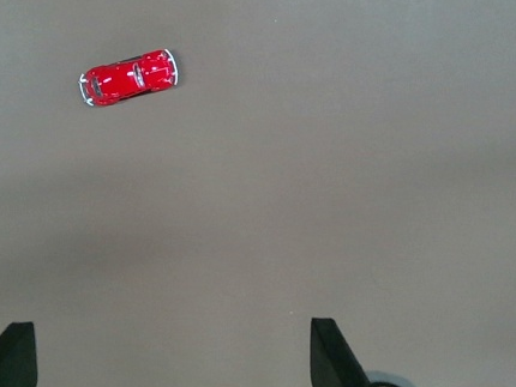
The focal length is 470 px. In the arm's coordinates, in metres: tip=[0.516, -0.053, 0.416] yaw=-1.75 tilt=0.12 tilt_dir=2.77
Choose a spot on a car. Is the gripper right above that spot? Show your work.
Car: pixel (130, 79)
Going straight down, the gripper lands at: (204, 132)
Offset right in the image: about -0.086 m
Offset up in the image: about 0.068 m
Image right, in the arm's axes = (cos(yaw), sin(yaw)) = (cos(-1.75), sin(-1.75)) = (-0.178, -0.984)
Image up, in the arm's axes = (-sin(yaw), cos(yaw)) = (0.984, -0.178)
Move = offset right * image right + offset up * image up = -0.086 * (-0.178, -0.984) + 0.068 * (0.984, -0.178) = (0.082, 0.073) m
New position = tip + move = (0.516, -0.053) + (0.082, 0.073) = (0.598, 0.020) m
Length of the move = sqrt(0.082^2 + 0.073^2) = 0.110 m
Lined up (within 0.02 m)? 0.110 >= 0.02, so no
